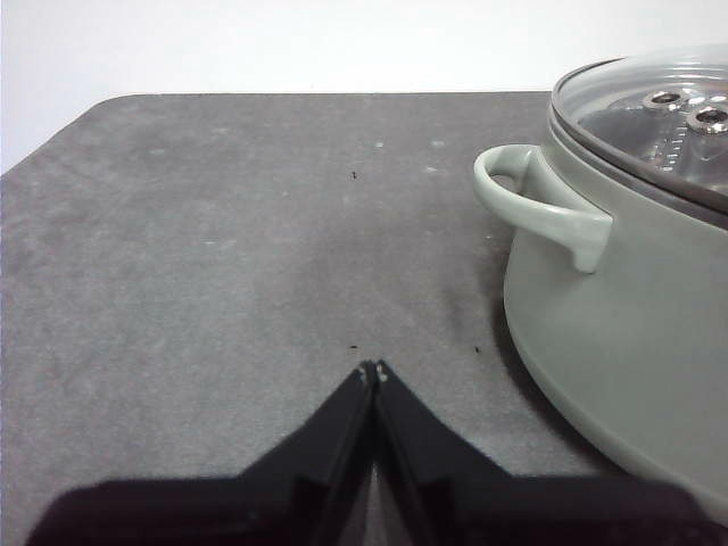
<question>camera to pixel (560, 296) distance pls
Use inches. Leave out the unit.</question>
<answer>8.6</answer>
<question>camera to pixel (419, 515) distance pls
Use inches. Leave out the unit.</question>
<answer>2.9</answer>
<question>camera to pixel (424, 40) distance pls
Use inches. Leave out the unit.</question>
<answer>28.0</answer>
<question>camera to pixel (503, 312) distance pls
Use inches. Leave out the unit.</question>
<answer>13.1</answer>
<question>camera to pixel (371, 394) distance pls
Use inches. Leave out the unit.</question>
<answer>4.4</answer>
